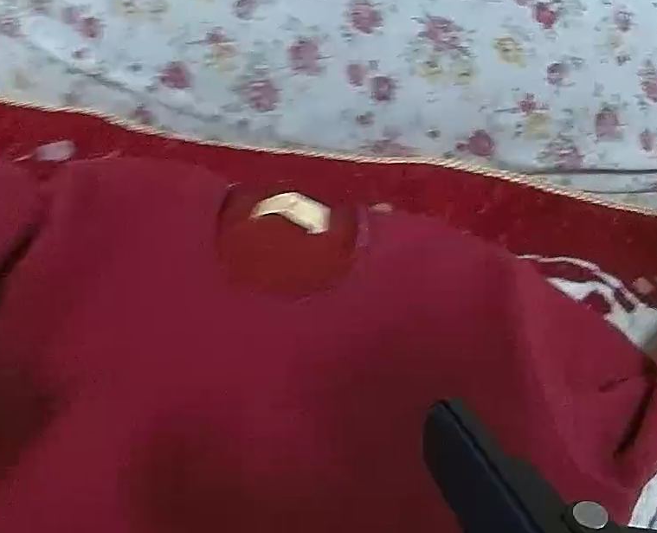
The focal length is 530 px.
between the point at (x=73, y=490) and the point at (x=593, y=334) which is further from camera
Answer in a sentence.
Checking the point at (x=73, y=490) against the point at (x=593, y=334), the farther from the camera turns out to be the point at (x=593, y=334).

How far back from the lens is the point at (x=561, y=369)? Measure in centimetres. Tell me briefly.
The point at (x=561, y=369) is at a depth of 27.2 centimeters.

Calculate the distance from the point at (x=72, y=332) to the point at (x=73, y=490). Measure in centimetres. Answer in a sentence.
The estimated distance from the point at (x=73, y=490) to the point at (x=72, y=332) is 8.3 centimeters.

How far back from the lens is the point at (x=545, y=47)? Measure in centimetres. Answer in a sentence.
The distance from the camera to the point at (x=545, y=47) is 38.8 centimeters.

How far from the camera would you say the point at (x=215, y=303) is? Measure in centimetres. Answer in a sentence.
The distance from the camera to the point at (x=215, y=303) comes out to 28.9 centimeters.

If I'm looking through this camera, how far away is the point at (x=72, y=332)? Measure in centimetres. Tell me briefly.
The depth of the point at (x=72, y=332) is 24.6 centimeters.

camera to the point at (x=468, y=352) distance pls
Measure in centimetres. Answer in a sentence.
The range from the camera to the point at (x=468, y=352) is 28.1 centimeters.

